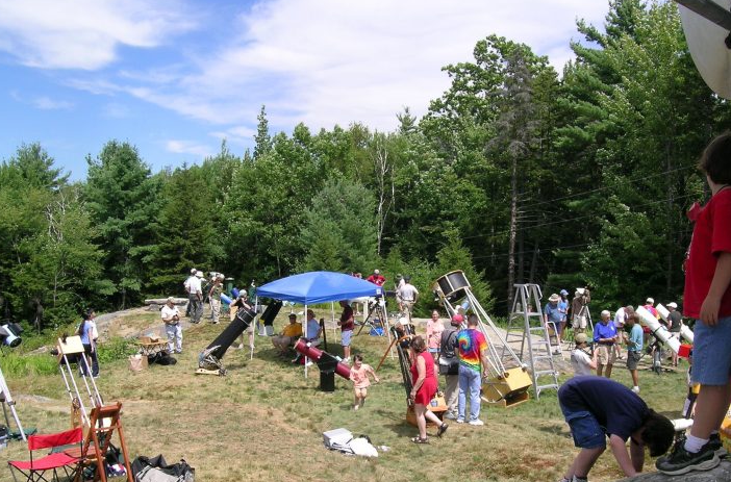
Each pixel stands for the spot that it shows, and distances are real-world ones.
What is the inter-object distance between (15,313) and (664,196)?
1464 inches

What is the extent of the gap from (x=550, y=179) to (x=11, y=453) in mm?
35308

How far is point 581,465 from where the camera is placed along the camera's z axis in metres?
5.06

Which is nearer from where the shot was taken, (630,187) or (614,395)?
(614,395)

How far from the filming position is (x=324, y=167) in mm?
49402

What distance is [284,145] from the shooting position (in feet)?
163

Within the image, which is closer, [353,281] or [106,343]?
[353,281]

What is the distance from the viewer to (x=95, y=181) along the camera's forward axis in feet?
149

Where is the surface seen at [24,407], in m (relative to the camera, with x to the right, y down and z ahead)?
(-6.46, 3.16, 12.71)

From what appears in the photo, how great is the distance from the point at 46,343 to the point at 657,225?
2784 cm

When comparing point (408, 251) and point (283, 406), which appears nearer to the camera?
point (283, 406)

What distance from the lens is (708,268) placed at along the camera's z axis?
3059mm

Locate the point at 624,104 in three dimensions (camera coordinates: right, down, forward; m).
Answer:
(12.65, -6.66, 32.81)

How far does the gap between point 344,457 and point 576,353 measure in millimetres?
4465

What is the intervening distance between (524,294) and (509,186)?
28716 millimetres

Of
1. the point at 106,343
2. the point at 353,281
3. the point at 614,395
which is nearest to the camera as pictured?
the point at 614,395

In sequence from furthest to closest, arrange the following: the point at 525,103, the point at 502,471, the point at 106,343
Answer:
the point at 525,103
the point at 106,343
the point at 502,471

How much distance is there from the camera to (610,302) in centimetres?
3215

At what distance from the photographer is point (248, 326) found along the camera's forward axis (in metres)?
18.0

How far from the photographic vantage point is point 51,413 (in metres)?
12.2

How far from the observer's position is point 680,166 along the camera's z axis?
3188 cm

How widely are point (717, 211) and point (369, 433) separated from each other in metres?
8.79

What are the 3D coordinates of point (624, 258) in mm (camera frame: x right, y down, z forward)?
(12454, 855, 32079)
